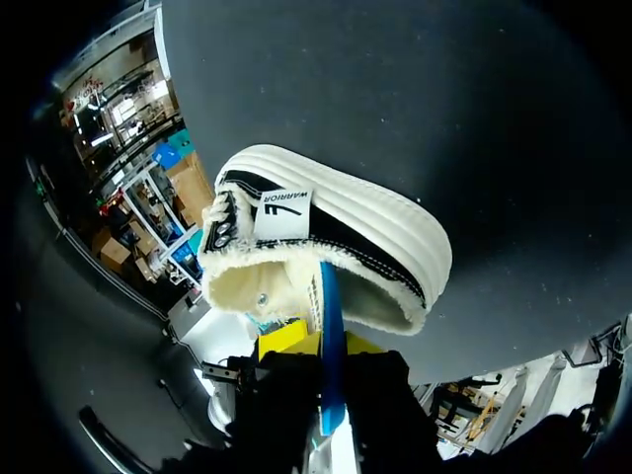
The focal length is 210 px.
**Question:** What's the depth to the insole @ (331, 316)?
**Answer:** Around 98 mm.

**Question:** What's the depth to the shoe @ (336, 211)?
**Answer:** Around 110 mm.

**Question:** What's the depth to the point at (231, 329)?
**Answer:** Around 3094 mm.

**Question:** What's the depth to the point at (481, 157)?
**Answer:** Around 63 mm.

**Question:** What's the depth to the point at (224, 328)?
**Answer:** Around 3096 mm.

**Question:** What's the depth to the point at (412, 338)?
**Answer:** Around 221 mm.

